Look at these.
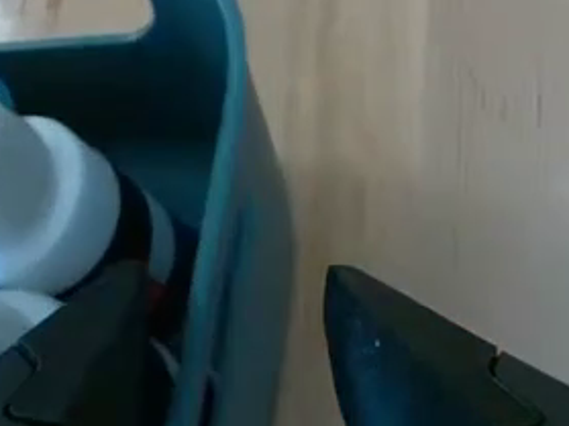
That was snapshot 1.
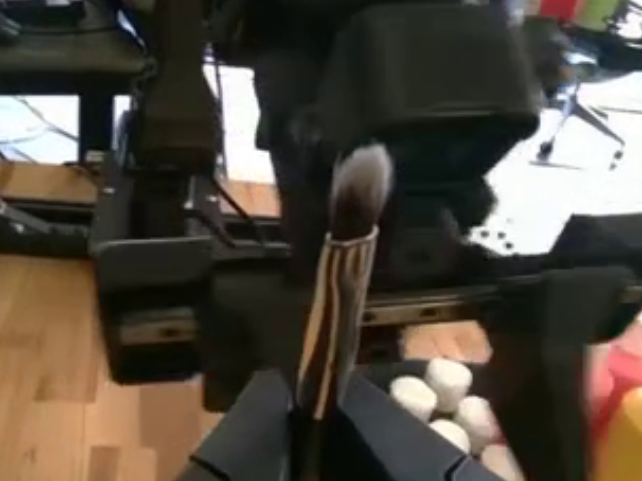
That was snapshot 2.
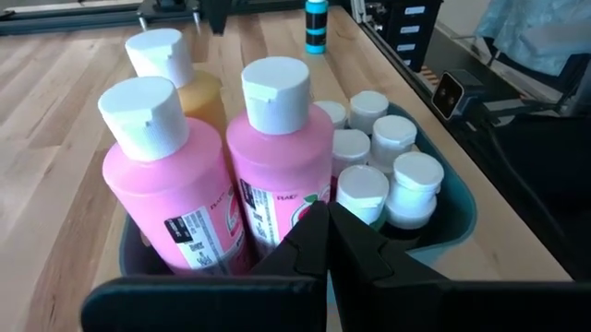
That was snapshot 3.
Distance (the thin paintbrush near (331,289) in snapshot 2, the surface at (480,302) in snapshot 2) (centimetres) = 14.0
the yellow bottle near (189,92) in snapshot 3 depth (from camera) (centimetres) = 14.0
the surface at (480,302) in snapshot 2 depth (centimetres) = 22.0
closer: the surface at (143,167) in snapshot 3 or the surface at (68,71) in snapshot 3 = surface at (143,167) in snapshot 3
